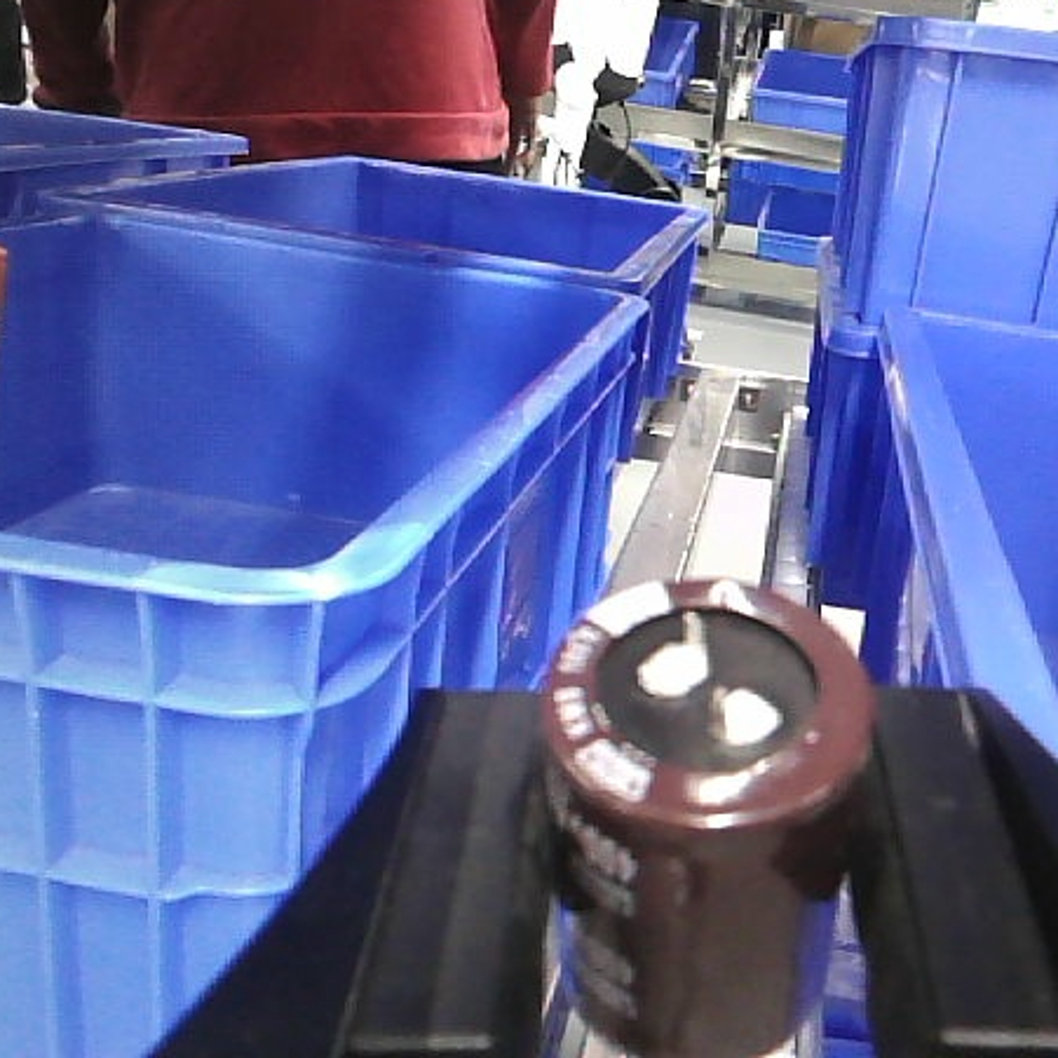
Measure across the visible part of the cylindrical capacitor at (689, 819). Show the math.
Actual span ≈ 2.3 cm
Opposite edges: (554, 819), (848, 819)
Span in pixels = 848 - 554 = 294 px
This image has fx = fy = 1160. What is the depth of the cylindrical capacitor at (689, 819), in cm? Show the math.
Distance from the camera = focal length × actual span / span in pixels = 1160 × 2.3 / 294 = 9.1 cm
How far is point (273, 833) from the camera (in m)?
0.263
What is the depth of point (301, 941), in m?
0.077
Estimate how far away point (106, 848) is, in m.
0.264
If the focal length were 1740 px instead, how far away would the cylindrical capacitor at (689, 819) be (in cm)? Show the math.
Distance from the camera = focal length × actual span / span in pixels = 1740 × 2.3 / 294 = 13.6 cm
